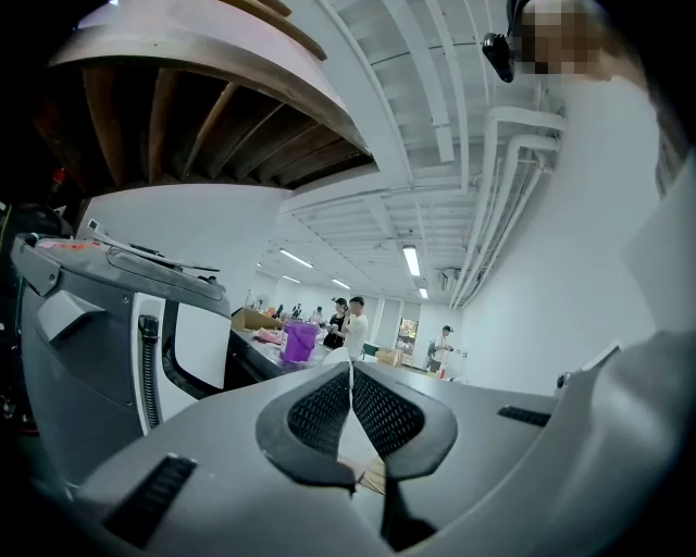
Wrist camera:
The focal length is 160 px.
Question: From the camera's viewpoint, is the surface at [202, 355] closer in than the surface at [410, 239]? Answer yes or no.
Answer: Yes.

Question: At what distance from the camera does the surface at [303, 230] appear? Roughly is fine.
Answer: 325 cm.

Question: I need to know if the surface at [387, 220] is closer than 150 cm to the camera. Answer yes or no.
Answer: No.

